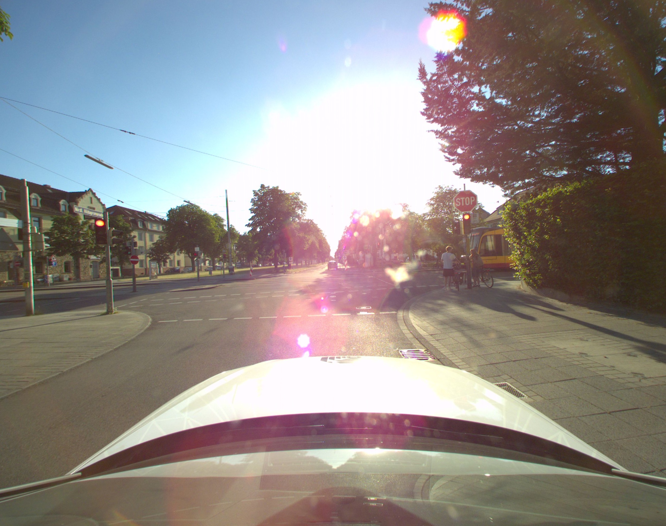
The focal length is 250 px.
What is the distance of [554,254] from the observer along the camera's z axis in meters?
6.67

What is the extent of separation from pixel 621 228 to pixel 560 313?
6.55 ft

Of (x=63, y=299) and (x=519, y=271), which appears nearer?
(x=519, y=271)

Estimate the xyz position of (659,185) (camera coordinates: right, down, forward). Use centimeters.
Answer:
(602, -141, 467)

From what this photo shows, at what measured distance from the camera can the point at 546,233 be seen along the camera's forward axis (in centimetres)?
670

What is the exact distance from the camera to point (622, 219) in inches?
192

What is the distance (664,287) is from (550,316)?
1.74 metres

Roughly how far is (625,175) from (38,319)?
15.5 meters

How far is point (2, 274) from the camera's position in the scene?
116 ft

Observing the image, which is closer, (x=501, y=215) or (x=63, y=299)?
(x=501, y=215)

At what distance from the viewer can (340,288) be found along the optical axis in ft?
43.0

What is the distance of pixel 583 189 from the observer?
18.2 feet

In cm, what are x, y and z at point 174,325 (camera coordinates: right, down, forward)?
(-423, 164, 644)

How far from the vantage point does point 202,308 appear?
8772 millimetres

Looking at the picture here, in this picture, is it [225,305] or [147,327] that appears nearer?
[147,327]

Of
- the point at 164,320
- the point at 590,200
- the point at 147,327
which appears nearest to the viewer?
the point at 590,200

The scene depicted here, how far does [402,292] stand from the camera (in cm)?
1088

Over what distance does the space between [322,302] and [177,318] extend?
454cm

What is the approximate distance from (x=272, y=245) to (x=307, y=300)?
92.3 feet

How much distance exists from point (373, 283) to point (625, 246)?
34.4 feet

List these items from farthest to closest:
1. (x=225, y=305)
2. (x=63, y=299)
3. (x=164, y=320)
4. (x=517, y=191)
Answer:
(x=63, y=299), (x=517, y=191), (x=225, y=305), (x=164, y=320)

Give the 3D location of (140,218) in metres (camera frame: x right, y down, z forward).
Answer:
(-49.46, -10.58, 62.65)

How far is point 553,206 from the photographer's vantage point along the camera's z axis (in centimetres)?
624
